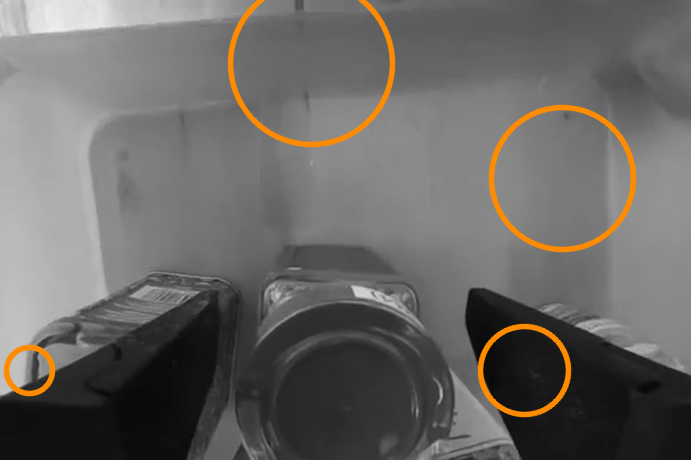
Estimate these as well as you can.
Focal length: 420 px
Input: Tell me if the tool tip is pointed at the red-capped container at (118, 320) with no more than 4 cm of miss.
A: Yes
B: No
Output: B
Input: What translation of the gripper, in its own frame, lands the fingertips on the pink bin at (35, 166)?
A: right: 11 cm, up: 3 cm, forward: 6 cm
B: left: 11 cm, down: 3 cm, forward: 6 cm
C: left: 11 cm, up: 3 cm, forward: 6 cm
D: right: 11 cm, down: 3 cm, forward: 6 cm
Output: C
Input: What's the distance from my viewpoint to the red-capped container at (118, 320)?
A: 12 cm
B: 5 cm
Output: A
